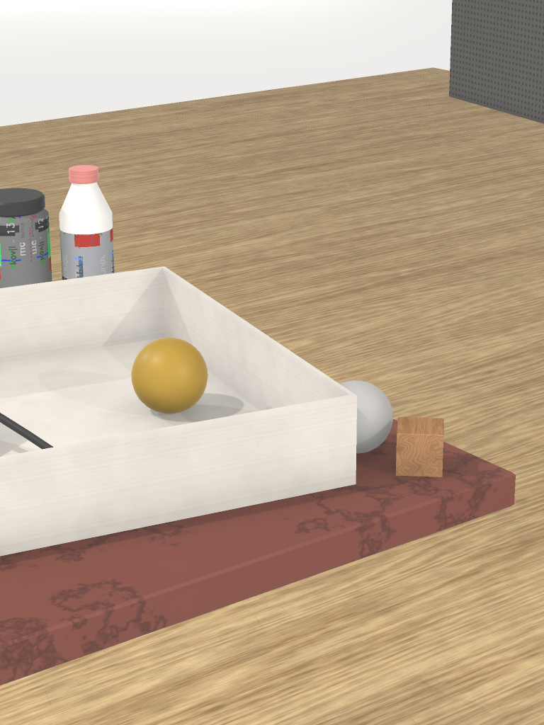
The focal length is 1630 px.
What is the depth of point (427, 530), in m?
1.264
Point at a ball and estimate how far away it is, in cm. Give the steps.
Location: (169, 375)
Edge pixels: (131, 375), (207, 375)
Size in the image = 207 - 131 = 76 px
Actual size ≈ 6.5 cm
Distance = focal length × actual size / size in the image = 1630 × 6.5 / 76 = 139.4 cm
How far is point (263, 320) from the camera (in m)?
4.036
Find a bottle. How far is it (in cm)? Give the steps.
Location: (86, 226)
Edge pixels: (60, 222), (112, 220)
Size in the image = √((112 - 60)² + (222 - 220)²) = 52 px
Actual size ≈ 5.3 cm
Distance = focal length × actual size / size in the image = 1630 × 5.3 / 52 = 166.1 cm
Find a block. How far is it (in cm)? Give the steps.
Location: (419, 447)
Edge pixels: (418, 476), (420, 418)
Size in the image = √((420 - 418)² + (476 - 418)²) = 58 px
Actual size ≈ 4.8 cm
Distance = focal length × actual size / size in the image = 1630 × 4.8 / 58 = 134.9 cm
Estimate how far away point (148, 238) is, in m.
4.761
